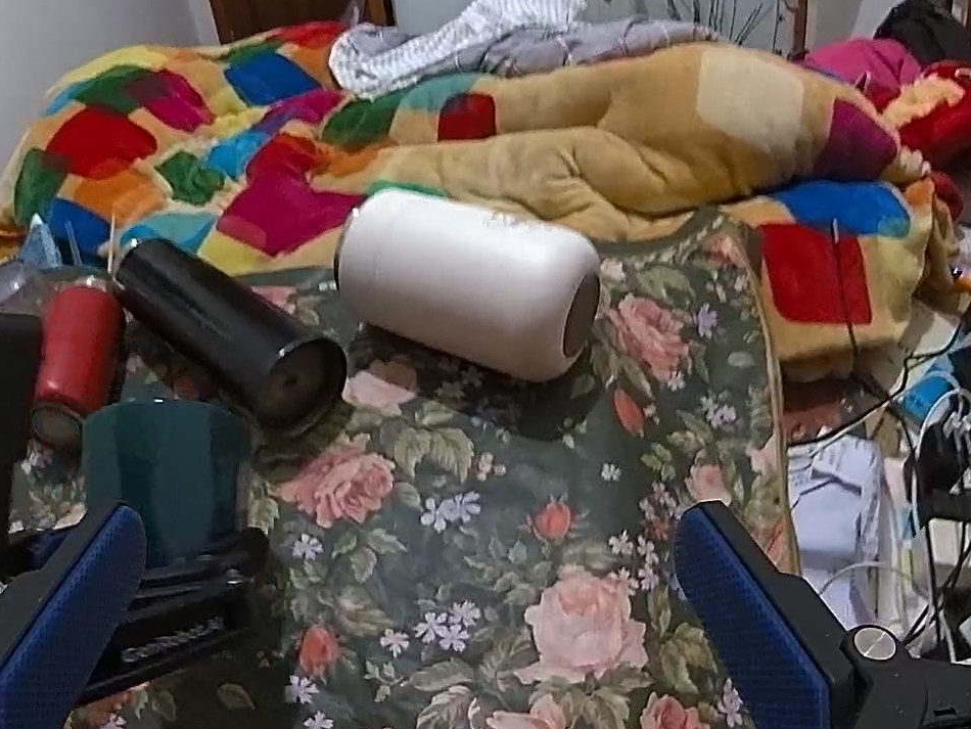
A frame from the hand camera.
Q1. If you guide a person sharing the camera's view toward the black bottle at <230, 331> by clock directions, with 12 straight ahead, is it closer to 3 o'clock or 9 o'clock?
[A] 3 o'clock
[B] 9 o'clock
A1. B

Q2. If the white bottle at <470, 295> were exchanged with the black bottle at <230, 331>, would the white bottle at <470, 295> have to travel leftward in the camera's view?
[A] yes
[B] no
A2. A

